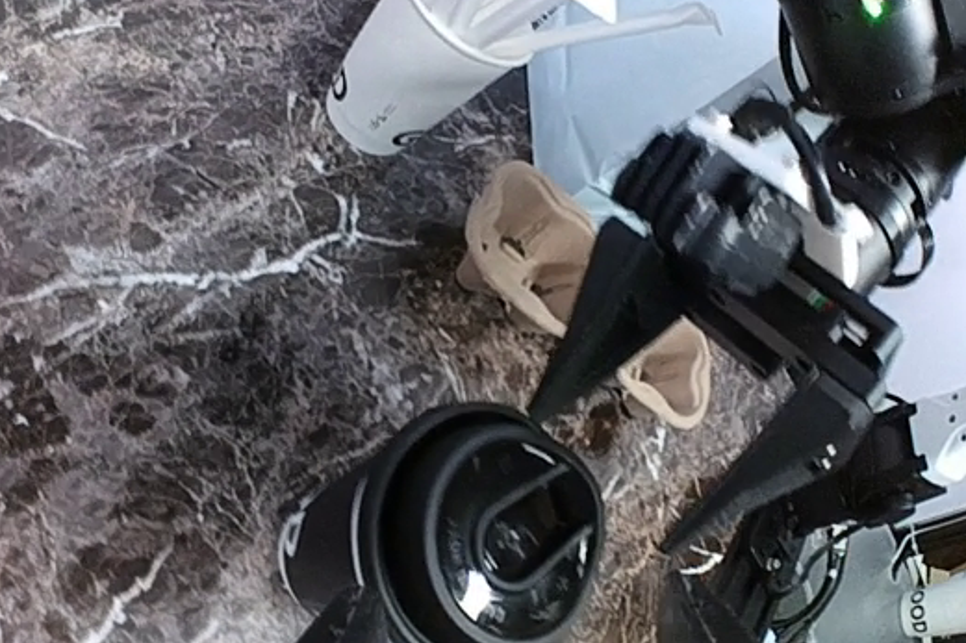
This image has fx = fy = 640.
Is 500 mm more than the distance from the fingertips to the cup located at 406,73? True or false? True.
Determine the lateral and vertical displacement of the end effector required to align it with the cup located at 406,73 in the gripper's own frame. Left: 57 mm; up: 54 mm.
